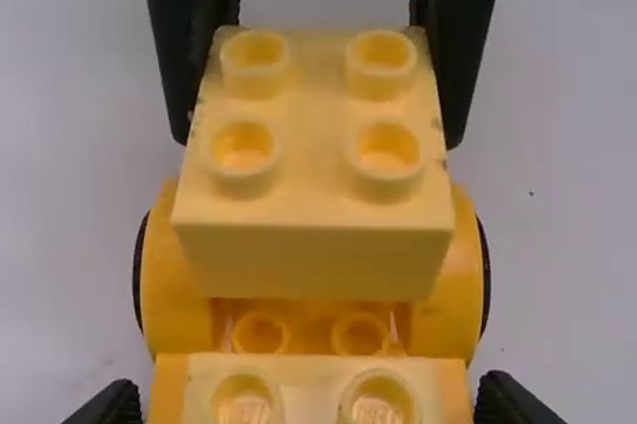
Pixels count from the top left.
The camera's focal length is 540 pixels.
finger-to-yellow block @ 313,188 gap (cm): 5
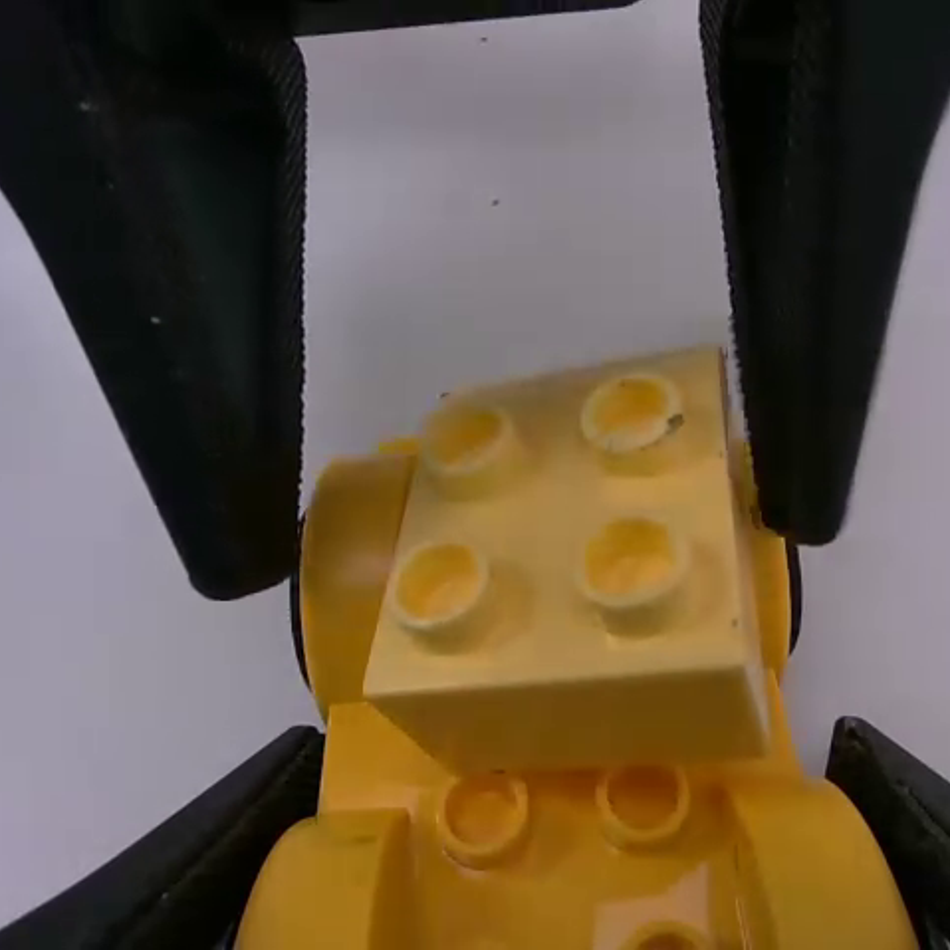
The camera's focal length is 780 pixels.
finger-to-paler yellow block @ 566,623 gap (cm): 4
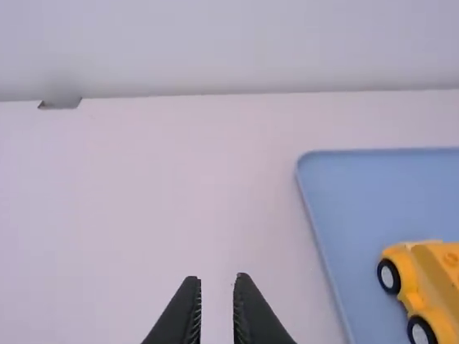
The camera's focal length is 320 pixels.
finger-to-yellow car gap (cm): 21
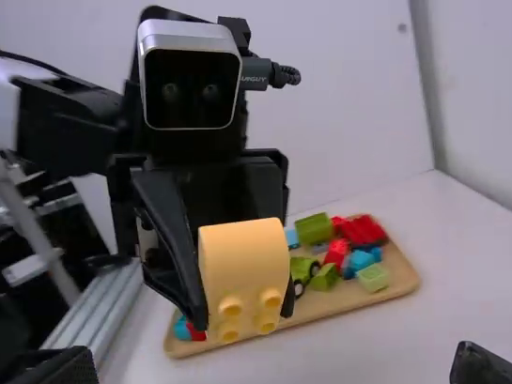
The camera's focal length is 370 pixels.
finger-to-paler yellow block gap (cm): 5
